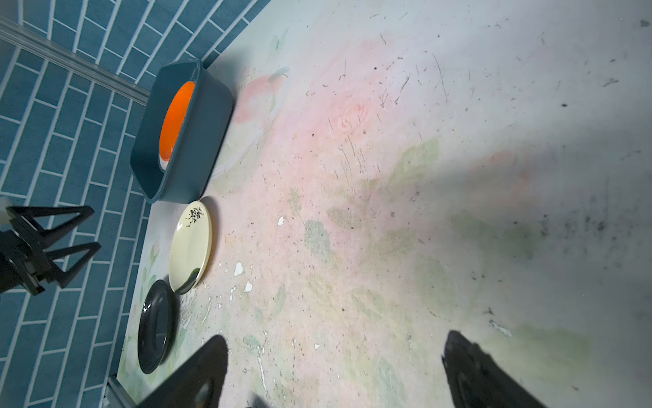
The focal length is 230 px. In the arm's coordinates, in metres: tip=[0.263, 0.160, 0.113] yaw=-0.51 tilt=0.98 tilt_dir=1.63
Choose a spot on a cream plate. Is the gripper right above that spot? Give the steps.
Cream plate: pixel (193, 233)
Spot straight below the gripper: (415, 321)
Offset right in the image ≈ -0.394 m
Offset up in the image ≈ 0.120 m
Image right, in the arm's axes = (cos(yaw), sin(yaw)) = (cos(-0.51), sin(-0.51)) = (0.873, -0.488)
Image up, in the arm's axes = (-sin(yaw), cos(yaw)) = (0.488, 0.873)
Move = offset right × image right + offset up × image up = -0.394 × (0.873, -0.488) + 0.120 × (0.488, 0.873) = (-0.285, 0.297) m
Goal = tip + move = (0.263, 0.160) + (-0.285, 0.297) = (-0.022, 0.457) m
Length of the move = √((-0.285)² + 0.297²) = 0.412 m
Lined up (within 0.02 m)? 0.412 ≥ 0.02, so no
